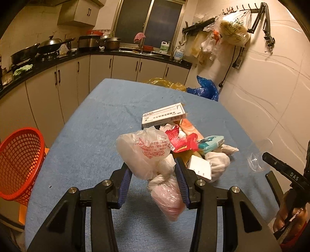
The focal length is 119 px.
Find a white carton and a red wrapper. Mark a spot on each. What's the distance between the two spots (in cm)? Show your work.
White carton: pixel (163, 115), depth ≈ 29.5 cm
Red wrapper: pixel (180, 141), depth ≈ 22.4 cm
Gap in the image plane ≈ 6.4 cm
Depth gap = 29.5 - 22.4 = 7.1 cm
Total distance = sqrt(gap in the image plane^2 + depth gap^2) = sqrt(6.4^2 + 7.1^2) = 9.6 cm
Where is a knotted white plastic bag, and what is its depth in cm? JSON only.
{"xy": [148, 153], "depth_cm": 9.9}
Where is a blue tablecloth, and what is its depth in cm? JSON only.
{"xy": [92, 120], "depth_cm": 27.8}
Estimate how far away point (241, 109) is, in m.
0.614
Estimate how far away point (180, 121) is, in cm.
30.7
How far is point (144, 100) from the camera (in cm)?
43.2
